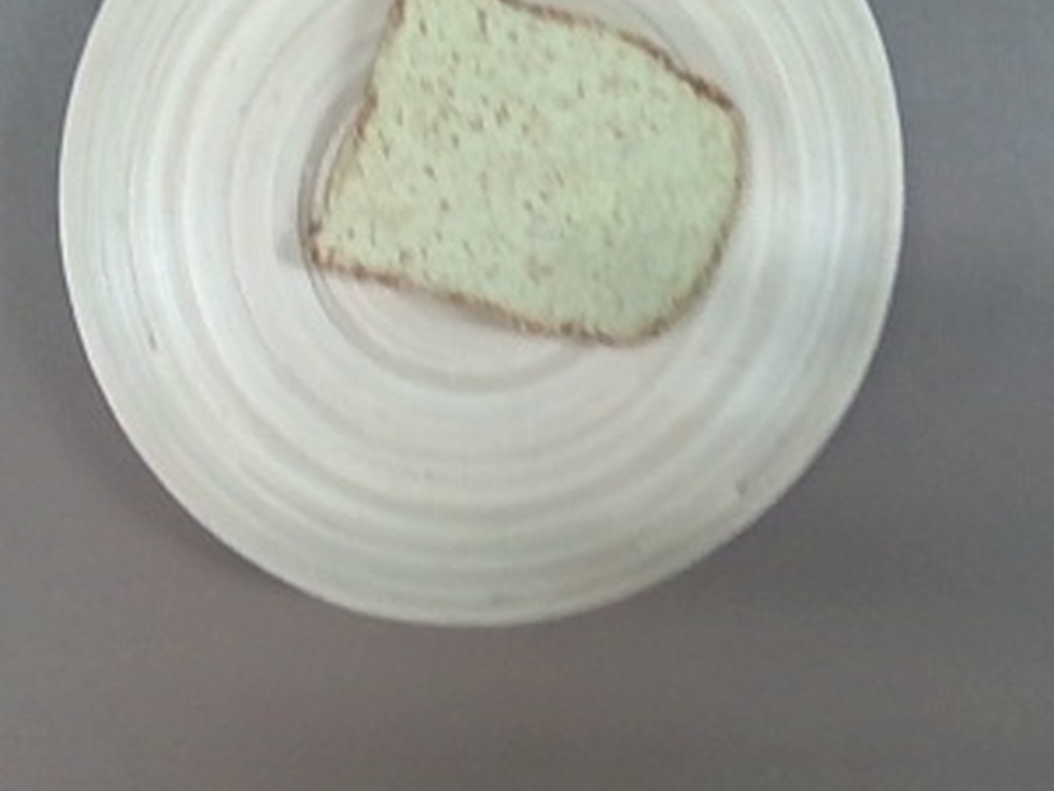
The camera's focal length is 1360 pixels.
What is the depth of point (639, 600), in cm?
57.0
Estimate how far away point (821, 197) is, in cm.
49.7
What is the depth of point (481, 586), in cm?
52.6
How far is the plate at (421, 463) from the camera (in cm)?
48.6
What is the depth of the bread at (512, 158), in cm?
49.1
